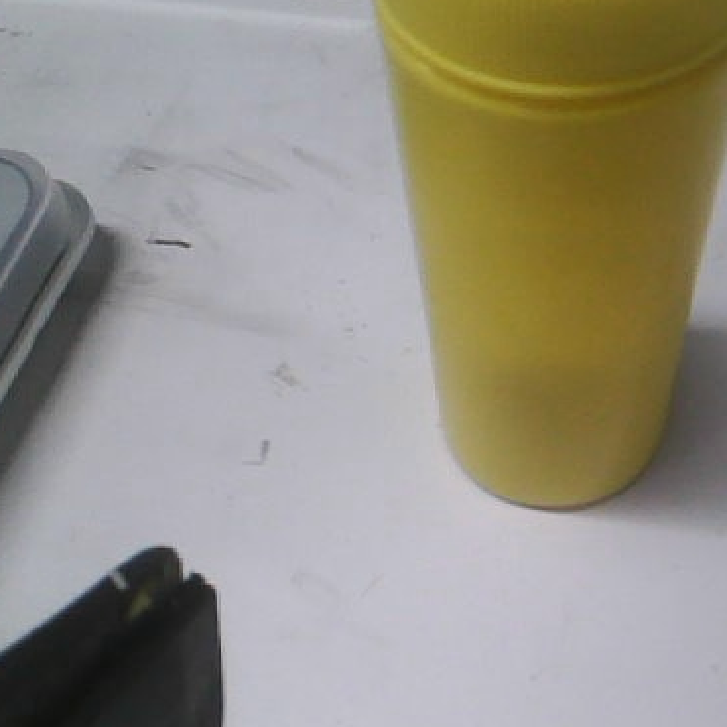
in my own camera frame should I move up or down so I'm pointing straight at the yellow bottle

Up, in the camera frame.

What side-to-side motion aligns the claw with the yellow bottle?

Should be 0.2 inches right.

